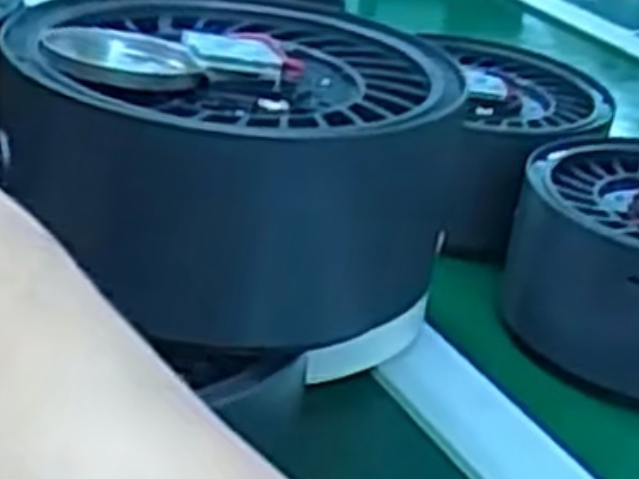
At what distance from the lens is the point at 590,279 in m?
0.50

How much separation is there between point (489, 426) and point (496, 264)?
15.8 cm

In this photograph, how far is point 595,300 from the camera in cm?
51.3

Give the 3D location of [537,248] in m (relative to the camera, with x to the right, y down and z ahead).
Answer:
(0.095, 0.004, 0.524)

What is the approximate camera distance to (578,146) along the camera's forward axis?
1.880 feet

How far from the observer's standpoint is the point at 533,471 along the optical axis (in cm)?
42.5

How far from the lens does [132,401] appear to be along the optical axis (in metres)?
0.17

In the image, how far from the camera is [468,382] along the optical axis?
0.47 m

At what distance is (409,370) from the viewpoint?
0.48m

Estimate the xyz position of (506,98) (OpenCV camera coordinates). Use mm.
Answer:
(98, -74, 633)

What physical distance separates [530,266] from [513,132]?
79 mm

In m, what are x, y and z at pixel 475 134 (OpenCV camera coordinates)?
(0.074, -0.050, 0.571)

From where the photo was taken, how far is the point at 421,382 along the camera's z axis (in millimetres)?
475

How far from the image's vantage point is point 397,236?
52.9cm
